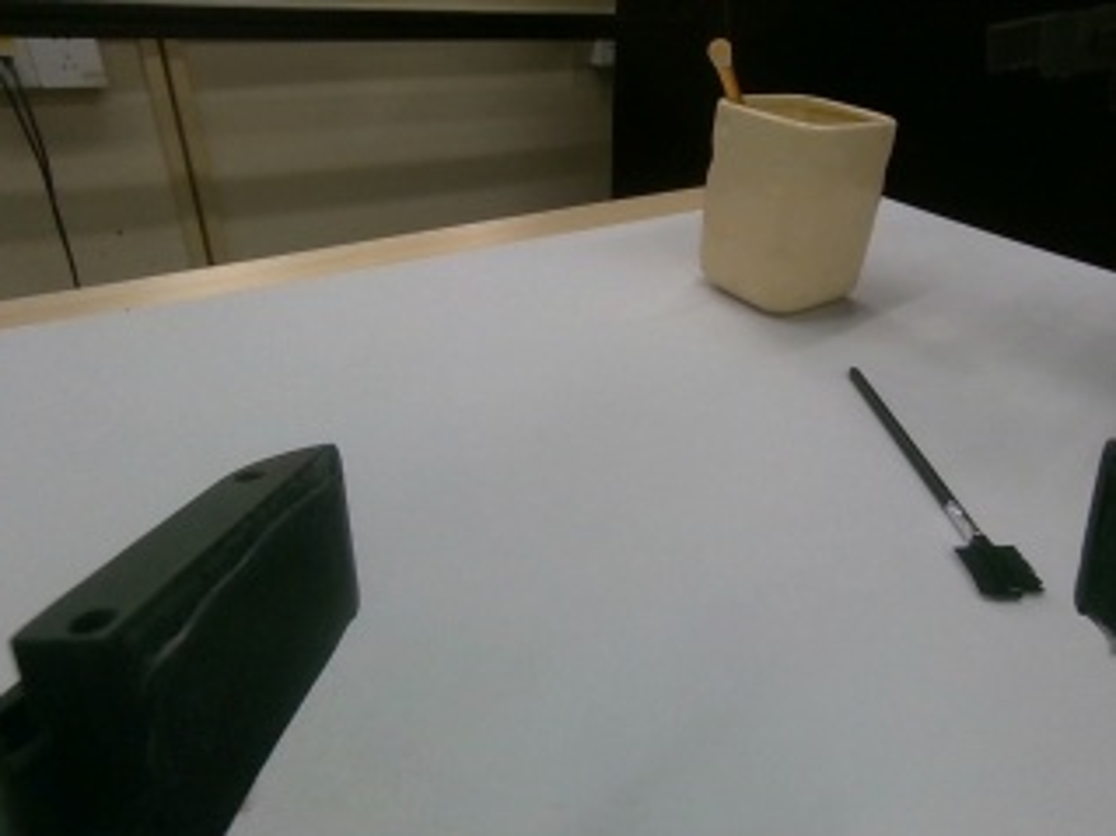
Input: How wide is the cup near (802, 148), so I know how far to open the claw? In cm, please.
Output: I'd put it at 9.9 cm.
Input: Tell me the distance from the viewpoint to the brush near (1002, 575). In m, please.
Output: Its depth is about 0.270 m.
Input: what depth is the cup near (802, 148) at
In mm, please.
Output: It's 396 mm away.
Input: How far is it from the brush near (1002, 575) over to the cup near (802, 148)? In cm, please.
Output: Somewhere around 23.8 cm.
